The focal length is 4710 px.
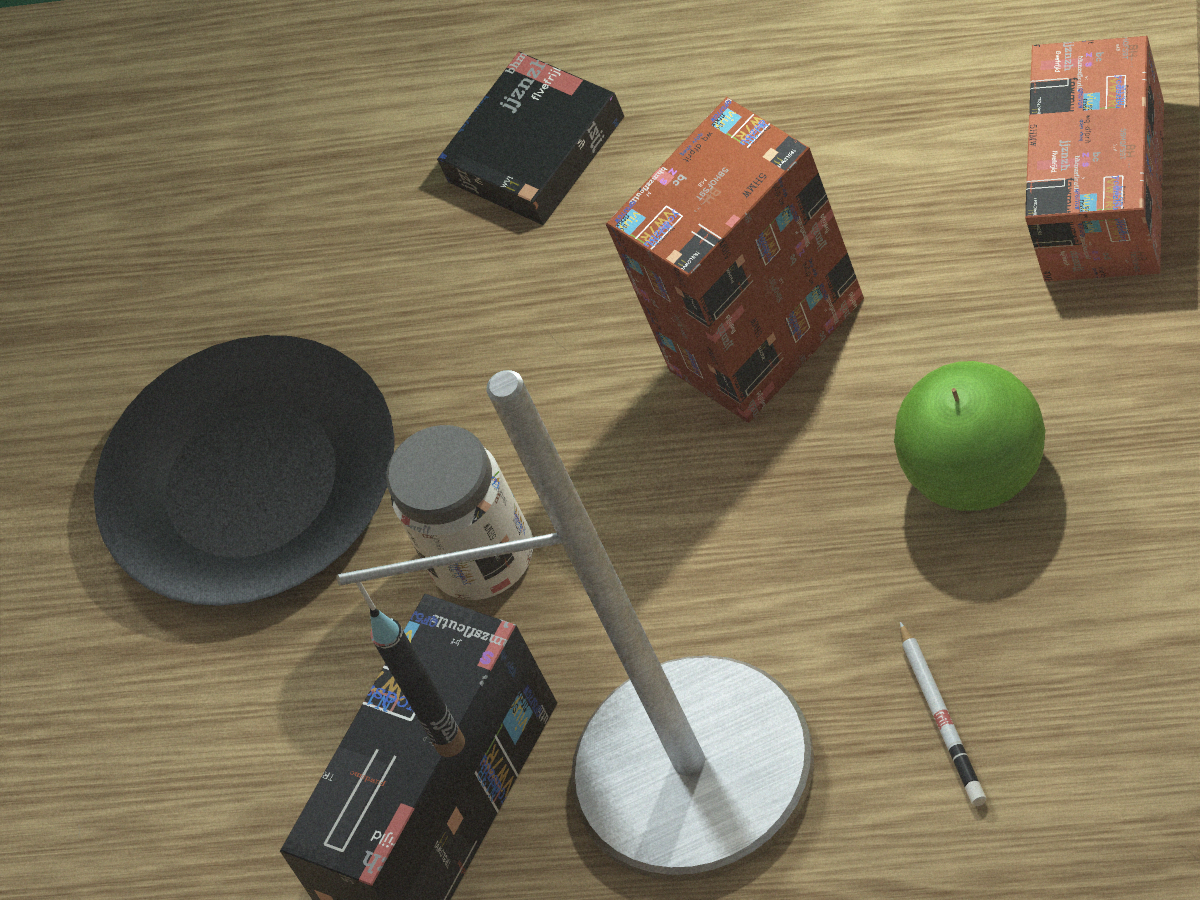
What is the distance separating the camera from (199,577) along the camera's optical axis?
107.97 inches

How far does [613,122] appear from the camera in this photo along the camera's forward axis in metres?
2.848

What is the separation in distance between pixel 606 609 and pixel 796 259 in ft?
1.039

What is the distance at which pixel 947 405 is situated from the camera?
8.529 ft

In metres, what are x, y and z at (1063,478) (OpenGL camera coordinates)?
(0.260, -0.016, -2.648)

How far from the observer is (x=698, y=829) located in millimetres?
2572

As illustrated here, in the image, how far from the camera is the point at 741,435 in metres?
2.716

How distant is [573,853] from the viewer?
8.529ft

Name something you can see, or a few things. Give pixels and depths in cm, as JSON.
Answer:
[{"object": "jar", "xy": [457, 509], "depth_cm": 262.0}]

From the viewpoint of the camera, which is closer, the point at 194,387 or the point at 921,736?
the point at 921,736

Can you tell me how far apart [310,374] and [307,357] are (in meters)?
0.011

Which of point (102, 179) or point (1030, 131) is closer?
point (1030, 131)

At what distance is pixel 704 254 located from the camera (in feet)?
8.515

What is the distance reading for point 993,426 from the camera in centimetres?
259.2

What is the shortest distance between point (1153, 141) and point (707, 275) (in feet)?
0.950

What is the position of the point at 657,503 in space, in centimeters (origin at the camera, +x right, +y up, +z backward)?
(3.3, -3.1, -270.6)

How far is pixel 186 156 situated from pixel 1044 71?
555 millimetres

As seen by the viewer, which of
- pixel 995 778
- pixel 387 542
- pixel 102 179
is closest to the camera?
pixel 995 778
